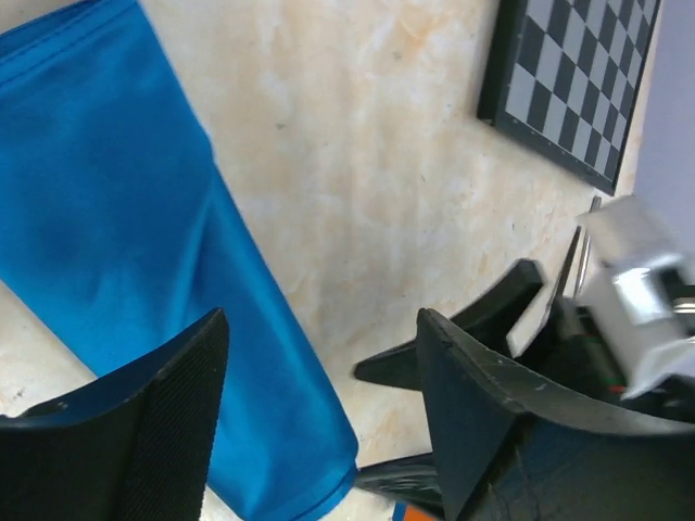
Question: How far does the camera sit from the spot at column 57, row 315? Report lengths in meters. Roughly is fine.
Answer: I'd say 0.17 m.

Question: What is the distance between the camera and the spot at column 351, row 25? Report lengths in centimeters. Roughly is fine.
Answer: Maybe 26 cm.

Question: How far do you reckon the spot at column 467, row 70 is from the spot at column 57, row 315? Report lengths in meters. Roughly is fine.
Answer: Around 0.31 m.

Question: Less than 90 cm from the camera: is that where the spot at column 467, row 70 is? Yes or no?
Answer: yes

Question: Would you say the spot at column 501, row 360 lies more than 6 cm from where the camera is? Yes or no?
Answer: yes

